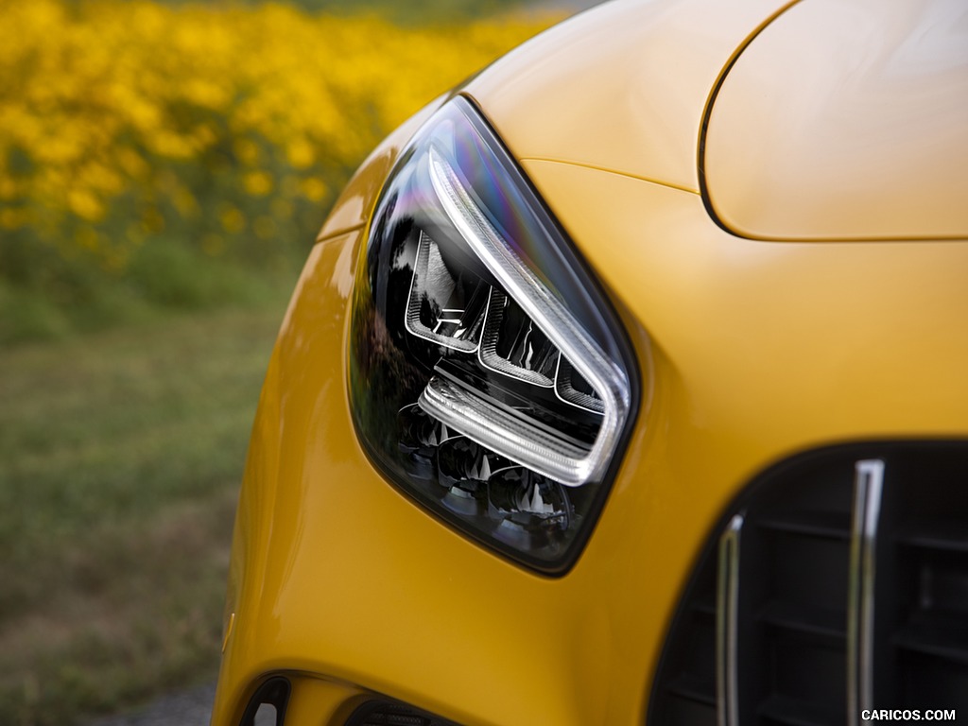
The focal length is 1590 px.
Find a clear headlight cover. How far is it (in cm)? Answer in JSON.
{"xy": [485, 350], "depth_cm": 113.8}
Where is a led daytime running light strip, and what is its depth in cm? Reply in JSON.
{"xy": [550, 326], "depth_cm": 110.5}
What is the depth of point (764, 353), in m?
1.014
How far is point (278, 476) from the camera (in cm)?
122.8
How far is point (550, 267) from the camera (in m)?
1.116
